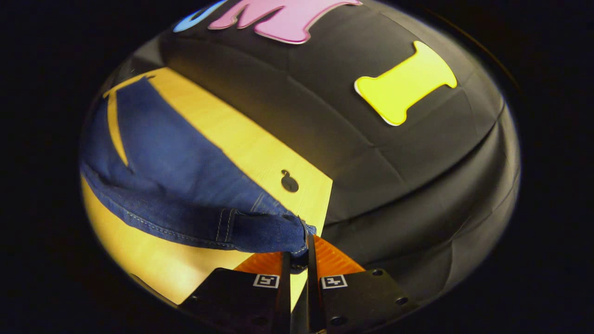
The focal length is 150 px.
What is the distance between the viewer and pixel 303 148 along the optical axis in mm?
467

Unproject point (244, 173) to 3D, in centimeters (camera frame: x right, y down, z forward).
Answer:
(-12.3, 0.8, 33.2)

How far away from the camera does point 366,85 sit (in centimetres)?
24.6

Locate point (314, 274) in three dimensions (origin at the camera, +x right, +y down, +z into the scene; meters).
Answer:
(0.010, 0.069, 0.067)

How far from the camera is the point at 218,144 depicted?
340mm

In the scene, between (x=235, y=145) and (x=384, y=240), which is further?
(x=384, y=240)

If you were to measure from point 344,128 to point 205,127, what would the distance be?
37.7 cm

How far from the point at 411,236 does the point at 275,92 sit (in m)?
0.75

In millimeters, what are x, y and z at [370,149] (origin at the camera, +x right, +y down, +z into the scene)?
(210, -69, 389)

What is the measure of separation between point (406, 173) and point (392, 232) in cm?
29.8

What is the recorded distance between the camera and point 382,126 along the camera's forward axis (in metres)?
0.32

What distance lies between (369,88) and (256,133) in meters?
0.36

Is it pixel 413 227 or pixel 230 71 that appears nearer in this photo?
pixel 230 71

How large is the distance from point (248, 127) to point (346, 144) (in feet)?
1.02

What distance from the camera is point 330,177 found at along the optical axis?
0.54 metres

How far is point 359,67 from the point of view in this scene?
0.22 m

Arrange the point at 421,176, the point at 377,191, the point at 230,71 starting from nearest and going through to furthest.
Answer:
the point at 230,71 < the point at 421,176 < the point at 377,191

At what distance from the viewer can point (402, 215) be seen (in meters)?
0.49

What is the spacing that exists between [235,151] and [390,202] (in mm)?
647

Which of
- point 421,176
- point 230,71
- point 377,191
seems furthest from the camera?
point 377,191

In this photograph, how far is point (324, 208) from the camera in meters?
0.45

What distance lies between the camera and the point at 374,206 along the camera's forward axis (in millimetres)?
607
